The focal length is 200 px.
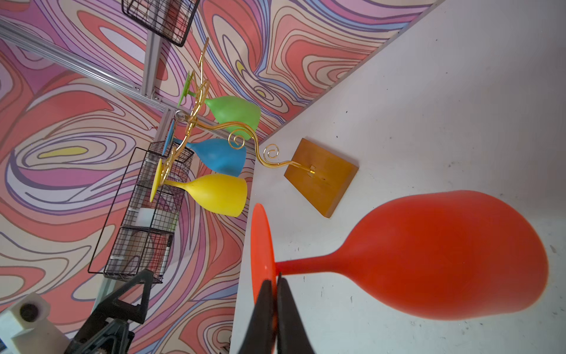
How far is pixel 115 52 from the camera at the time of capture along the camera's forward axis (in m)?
0.600

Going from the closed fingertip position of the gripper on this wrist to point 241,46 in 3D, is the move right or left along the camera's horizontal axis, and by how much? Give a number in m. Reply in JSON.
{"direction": "left", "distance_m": 0.080}

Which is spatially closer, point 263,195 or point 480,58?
point 480,58

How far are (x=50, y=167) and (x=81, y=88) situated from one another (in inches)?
9.94

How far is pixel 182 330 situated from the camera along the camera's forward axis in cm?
62.1

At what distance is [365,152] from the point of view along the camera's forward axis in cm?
41.2

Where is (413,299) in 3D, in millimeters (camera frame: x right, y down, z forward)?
(81, 66, 113)

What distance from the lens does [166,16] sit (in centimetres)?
47.5

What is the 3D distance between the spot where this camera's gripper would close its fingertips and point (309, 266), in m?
0.036

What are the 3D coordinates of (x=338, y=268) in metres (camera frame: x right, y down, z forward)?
(0.042, 0.054, 0.124)

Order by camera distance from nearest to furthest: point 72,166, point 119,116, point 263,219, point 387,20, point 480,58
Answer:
point 263,219, point 480,58, point 387,20, point 72,166, point 119,116

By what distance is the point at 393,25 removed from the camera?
44.5cm

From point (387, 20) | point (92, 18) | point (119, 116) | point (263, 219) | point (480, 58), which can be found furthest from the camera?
point (119, 116)

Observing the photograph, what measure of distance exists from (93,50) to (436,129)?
0.895m

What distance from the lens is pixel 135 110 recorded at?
701 mm

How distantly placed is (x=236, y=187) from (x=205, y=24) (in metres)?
0.409

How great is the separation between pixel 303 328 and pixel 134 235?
2.256 feet

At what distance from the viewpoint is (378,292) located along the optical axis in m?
0.120

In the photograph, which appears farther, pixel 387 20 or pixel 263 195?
pixel 263 195

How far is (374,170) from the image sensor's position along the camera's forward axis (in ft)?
1.255

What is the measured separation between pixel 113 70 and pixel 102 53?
0.059 m

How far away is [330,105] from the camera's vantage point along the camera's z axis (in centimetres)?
54.9

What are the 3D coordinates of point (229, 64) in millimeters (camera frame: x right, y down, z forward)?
(-126, -316, 596)

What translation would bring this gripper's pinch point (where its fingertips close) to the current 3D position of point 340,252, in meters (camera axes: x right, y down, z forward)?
(0.046, -0.005, 0.033)

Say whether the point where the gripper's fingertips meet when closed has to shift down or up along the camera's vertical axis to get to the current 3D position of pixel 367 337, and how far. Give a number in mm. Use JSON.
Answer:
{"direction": "down", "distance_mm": 186}

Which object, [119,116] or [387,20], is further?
[119,116]

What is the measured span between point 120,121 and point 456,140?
87.4 centimetres
